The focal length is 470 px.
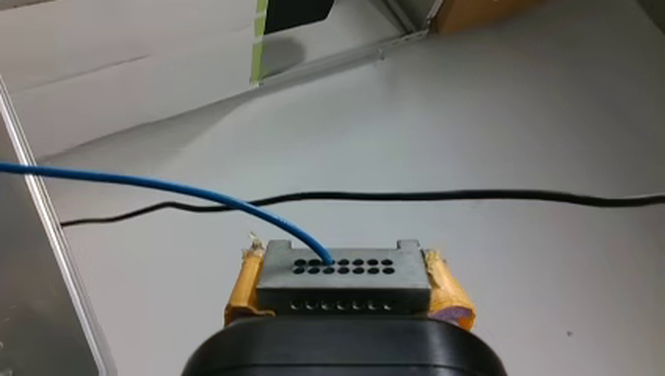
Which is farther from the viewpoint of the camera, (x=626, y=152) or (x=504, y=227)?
(x=626, y=152)

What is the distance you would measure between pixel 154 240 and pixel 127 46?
0.440 m

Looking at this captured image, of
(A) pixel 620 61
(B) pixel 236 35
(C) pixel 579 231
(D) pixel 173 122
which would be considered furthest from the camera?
(A) pixel 620 61

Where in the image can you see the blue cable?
(157,187)

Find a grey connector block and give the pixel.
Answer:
(345, 265)

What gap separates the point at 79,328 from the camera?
327 millimetres

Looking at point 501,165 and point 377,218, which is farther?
point 501,165

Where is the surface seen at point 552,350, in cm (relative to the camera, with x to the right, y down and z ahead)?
(53.5, 36.5, 116.2)

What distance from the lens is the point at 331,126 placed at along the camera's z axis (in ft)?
4.300

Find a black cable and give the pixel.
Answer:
[471,193]

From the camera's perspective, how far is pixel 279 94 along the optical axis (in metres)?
1.329

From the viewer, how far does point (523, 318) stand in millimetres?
1179

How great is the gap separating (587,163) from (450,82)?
0.485 m

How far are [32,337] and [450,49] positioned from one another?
1461mm

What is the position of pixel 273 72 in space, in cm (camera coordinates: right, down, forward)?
(-17.4, -36.7, 134.8)

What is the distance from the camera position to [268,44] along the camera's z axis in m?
1.388

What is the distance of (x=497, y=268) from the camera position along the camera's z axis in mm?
1223

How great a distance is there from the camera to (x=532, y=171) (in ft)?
4.551

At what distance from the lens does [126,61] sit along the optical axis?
105.1 centimetres

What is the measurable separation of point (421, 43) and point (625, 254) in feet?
2.847
